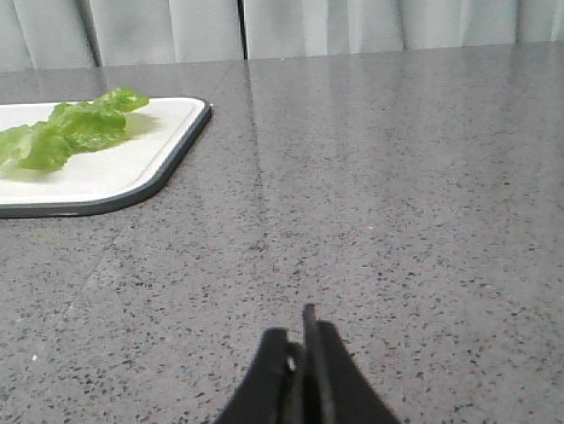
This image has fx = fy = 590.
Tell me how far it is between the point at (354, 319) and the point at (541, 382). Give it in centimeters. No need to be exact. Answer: 8 centimeters
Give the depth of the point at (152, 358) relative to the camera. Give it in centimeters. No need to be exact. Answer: 25 centimeters
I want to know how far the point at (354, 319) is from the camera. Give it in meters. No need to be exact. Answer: 0.26 meters
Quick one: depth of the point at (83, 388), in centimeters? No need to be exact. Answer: 24 centimeters
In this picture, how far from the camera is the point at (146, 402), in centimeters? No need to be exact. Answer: 23 centimeters
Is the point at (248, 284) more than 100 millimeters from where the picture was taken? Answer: yes
